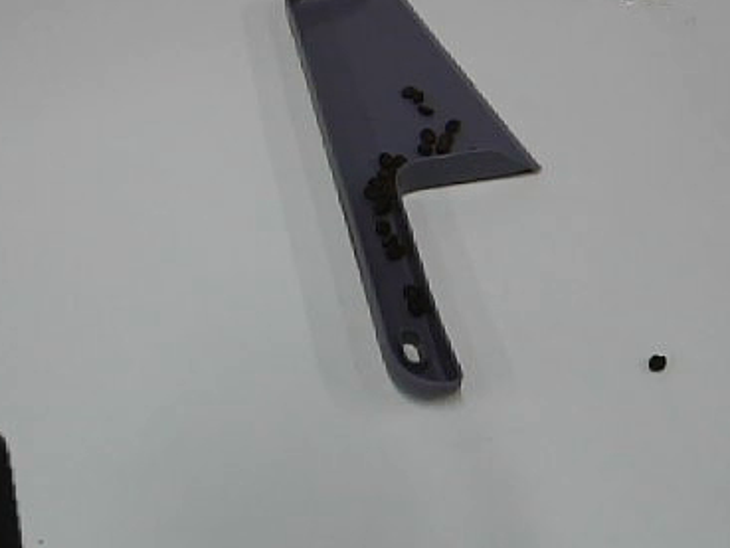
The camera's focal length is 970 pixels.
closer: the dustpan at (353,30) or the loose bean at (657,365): The loose bean.
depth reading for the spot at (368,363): 443 millimeters.
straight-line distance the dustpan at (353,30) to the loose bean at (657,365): 278 millimeters.
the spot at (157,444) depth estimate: 416 millimeters.
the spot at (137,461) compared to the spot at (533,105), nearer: The spot at (137,461).
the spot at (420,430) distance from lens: 421 millimeters.
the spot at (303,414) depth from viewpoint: 426 millimeters.
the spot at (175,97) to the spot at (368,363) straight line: 208 millimeters.
